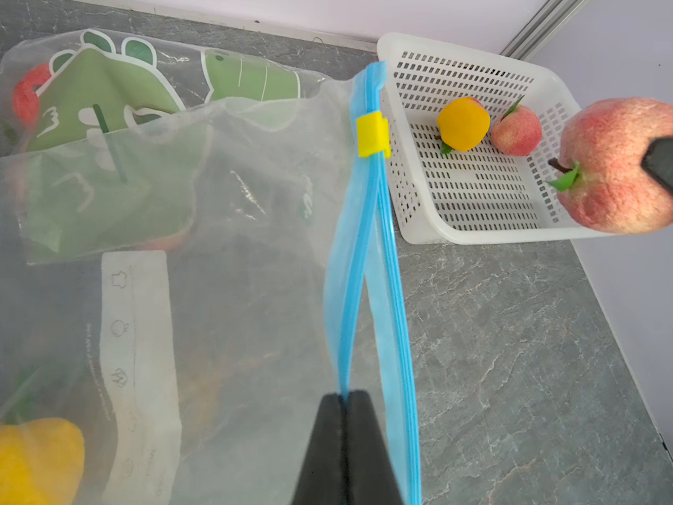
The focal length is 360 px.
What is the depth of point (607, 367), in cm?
49.6
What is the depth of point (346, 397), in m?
0.091
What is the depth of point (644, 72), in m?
0.542
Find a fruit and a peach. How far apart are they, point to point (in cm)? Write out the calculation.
Fruit: at (612, 198), depth ≈ 18.2 cm
Peach: at (516, 132), depth ≈ 53.7 cm
Difference across the image ≈ 16.8 cm
Depth difference = 53.7 - 18.2 = 35.5 cm
Straight-line distance = √(difference across the image² + depth difference²) = √(16.8² + 35.5²) = 39.3 cm
